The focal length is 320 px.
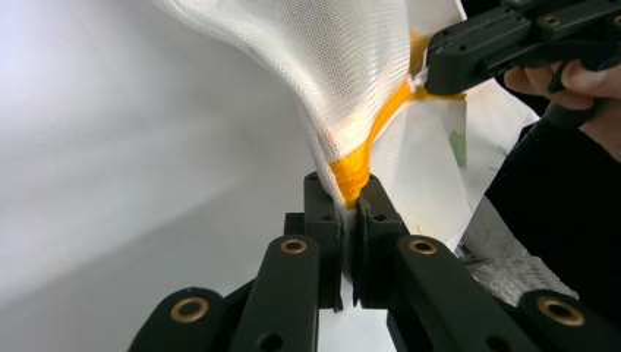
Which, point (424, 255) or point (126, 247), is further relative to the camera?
point (126, 247)

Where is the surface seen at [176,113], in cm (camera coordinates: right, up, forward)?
(-5.9, 2.8, 14.0)

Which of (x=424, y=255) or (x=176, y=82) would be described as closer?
(x=424, y=255)

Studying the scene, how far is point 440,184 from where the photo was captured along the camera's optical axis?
0.24m

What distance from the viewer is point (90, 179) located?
11.1cm

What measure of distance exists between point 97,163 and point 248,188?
58 millimetres

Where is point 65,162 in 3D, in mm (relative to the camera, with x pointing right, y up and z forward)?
(-85, 5, 109)

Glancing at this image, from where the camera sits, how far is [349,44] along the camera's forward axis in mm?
89

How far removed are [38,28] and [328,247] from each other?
0.14 metres

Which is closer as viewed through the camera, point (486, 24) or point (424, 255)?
point (424, 255)

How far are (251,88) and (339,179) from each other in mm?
102

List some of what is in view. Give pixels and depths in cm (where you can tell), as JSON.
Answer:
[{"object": "bag", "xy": [330, 66], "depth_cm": 8.8}, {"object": "orange zipper", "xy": [366, 147]}]

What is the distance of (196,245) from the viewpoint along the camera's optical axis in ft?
0.40

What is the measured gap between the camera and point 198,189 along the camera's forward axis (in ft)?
0.43

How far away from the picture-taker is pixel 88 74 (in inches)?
4.97

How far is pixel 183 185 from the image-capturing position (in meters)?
0.13

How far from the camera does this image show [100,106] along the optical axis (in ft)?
0.41

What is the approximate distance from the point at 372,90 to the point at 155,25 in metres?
0.12
